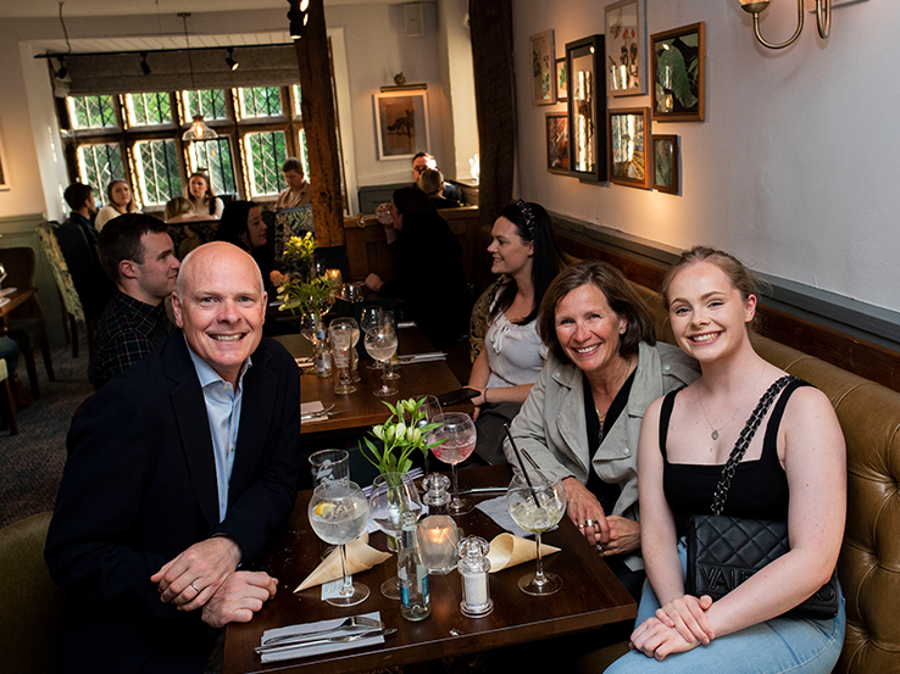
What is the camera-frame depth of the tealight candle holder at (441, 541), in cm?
170.3
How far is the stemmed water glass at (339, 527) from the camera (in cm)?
168.1
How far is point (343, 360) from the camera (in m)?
3.222
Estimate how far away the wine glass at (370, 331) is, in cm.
322.1
